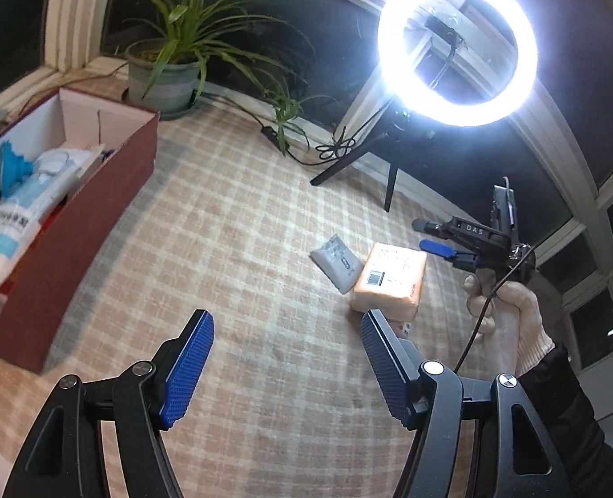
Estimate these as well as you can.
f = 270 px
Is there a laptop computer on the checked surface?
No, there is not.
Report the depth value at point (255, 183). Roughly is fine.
I'd say 413 mm.
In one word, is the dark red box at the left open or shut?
Open
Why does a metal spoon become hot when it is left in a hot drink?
Metal is a good conductor, so heat travels readily from the drink through the spoon.
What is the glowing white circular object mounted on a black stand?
A ring light
